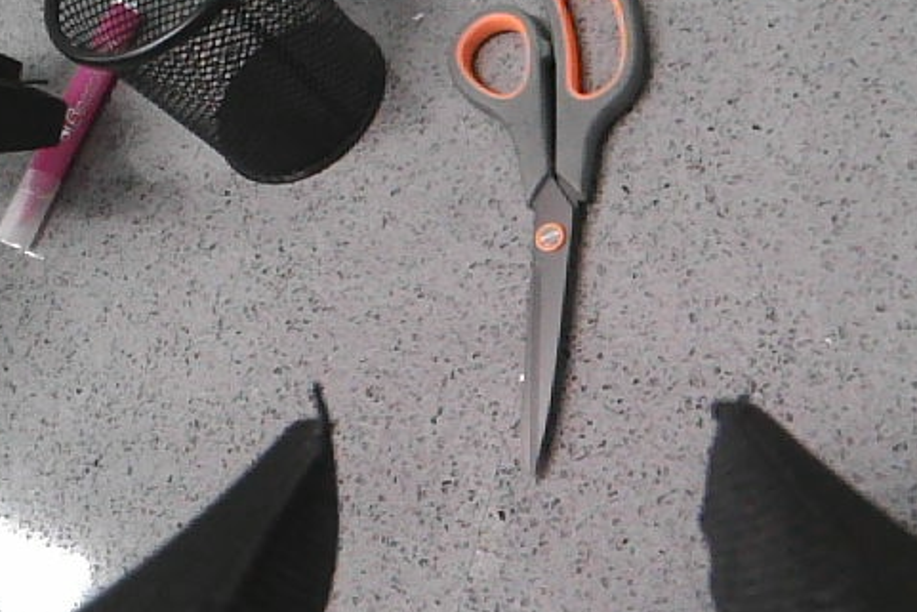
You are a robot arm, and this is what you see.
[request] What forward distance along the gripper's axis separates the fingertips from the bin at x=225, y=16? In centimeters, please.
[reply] About 21.9 cm, forward only.
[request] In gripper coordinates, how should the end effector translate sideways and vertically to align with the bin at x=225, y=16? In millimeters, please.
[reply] Go 98 mm left and 27 mm up.
